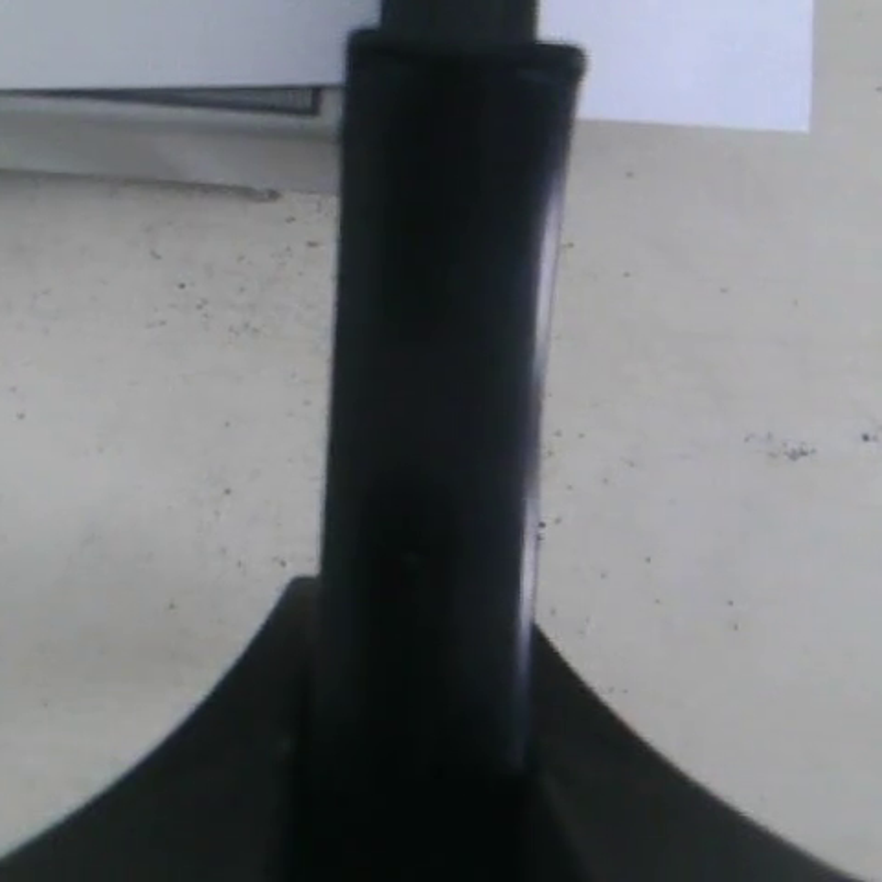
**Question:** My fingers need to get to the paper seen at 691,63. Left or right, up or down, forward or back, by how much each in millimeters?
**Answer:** 37 mm right; 72 mm up; 18 mm forward

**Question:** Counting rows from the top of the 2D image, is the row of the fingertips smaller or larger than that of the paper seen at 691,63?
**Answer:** larger

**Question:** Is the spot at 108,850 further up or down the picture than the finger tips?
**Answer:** down

